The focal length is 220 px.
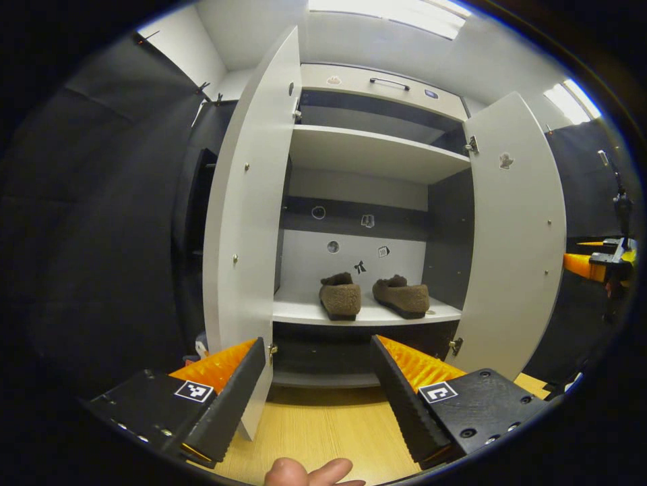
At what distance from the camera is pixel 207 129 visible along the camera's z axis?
94.6 cm

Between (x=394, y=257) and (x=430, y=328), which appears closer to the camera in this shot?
(x=430, y=328)

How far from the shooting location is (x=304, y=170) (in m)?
0.659

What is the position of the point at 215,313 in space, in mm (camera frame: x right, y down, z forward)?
(-88, 64, 151)

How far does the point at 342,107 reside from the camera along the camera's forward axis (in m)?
0.529

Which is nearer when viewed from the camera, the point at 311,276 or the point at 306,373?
the point at 306,373

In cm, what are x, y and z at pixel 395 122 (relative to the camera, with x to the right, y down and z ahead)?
(23.3, -44.8, 57.5)

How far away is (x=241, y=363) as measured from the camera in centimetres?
10.2

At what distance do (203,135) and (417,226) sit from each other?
3.936 ft

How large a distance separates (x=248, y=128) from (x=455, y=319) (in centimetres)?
57.7

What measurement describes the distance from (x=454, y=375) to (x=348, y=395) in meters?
0.564

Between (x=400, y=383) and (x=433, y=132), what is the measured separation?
794mm

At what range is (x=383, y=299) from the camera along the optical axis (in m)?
0.539

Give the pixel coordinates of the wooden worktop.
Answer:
[327, 432]

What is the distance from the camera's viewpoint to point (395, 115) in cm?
53.5

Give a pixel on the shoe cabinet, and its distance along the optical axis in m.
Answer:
[368, 145], 0.470 m

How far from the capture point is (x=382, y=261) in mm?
700

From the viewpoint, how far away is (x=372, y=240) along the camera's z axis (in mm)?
693

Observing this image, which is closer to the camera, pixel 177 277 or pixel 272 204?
pixel 272 204
